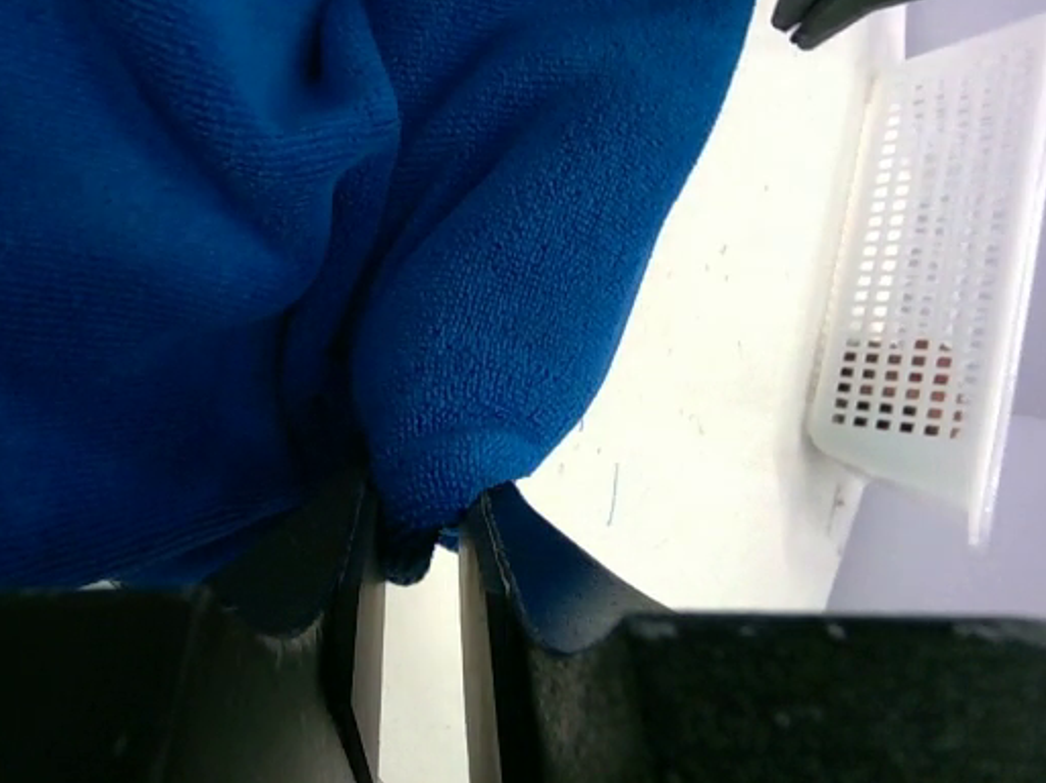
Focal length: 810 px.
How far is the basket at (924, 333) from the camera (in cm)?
53.3
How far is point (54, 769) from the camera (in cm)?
3.0
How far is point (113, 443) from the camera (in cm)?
13.1
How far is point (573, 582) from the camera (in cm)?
8.3
